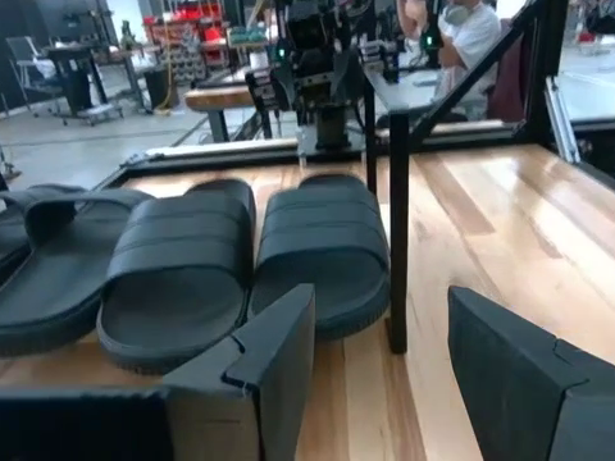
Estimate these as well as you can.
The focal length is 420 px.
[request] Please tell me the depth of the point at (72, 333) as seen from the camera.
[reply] ~289 mm
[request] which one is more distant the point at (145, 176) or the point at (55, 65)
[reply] the point at (55, 65)
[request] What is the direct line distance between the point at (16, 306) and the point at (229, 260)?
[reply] ~151 mm
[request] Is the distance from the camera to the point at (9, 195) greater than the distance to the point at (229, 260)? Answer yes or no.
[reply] yes
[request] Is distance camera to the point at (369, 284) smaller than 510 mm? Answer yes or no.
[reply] yes
